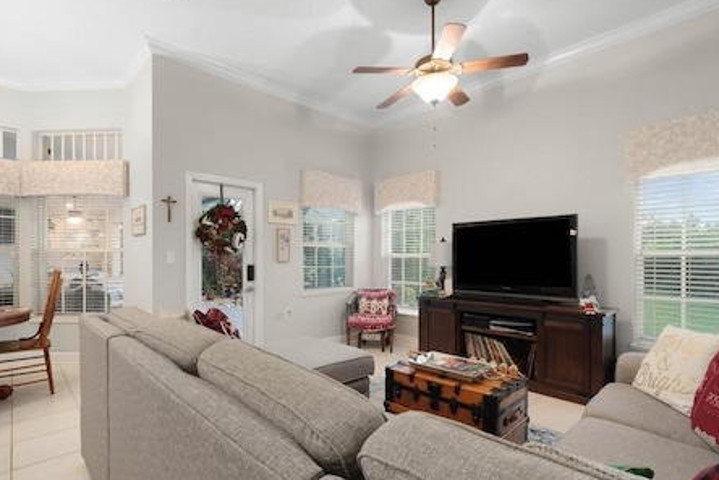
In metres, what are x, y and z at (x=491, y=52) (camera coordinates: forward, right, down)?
(3.94, 1.27, -1.82)

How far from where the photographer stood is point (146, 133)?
12.7 ft

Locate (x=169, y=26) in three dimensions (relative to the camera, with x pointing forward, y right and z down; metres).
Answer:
(3.45, -1.68, -1.87)

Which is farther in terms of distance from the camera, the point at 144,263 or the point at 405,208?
the point at 405,208

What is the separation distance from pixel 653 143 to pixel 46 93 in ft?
20.2

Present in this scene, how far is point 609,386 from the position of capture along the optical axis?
2.23 metres

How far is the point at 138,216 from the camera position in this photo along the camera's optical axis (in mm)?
3996

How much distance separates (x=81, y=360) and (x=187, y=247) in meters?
1.99

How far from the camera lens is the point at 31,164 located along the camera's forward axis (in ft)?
13.7

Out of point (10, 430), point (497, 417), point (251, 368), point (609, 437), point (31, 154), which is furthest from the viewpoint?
point (31, 154)

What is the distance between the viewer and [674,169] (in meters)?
3.32

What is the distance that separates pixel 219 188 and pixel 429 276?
2694 mm

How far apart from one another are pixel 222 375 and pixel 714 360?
203 centimetres

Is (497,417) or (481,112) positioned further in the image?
(481,112)

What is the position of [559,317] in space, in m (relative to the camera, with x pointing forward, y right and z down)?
(3.47, 1.70, 0.66)

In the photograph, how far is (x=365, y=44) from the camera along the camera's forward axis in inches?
149

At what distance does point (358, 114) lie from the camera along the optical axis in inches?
216

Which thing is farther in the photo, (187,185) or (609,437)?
(187,185)

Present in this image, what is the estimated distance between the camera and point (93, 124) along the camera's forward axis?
4470mm

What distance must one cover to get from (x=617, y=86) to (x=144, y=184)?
14.8 ft

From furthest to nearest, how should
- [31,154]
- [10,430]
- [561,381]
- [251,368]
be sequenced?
1. [31,154]
2. [561,381]
3. [10,430]
4. [251,368]

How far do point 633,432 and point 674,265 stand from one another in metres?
2.35

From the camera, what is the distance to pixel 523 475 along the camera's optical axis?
21.8 inches
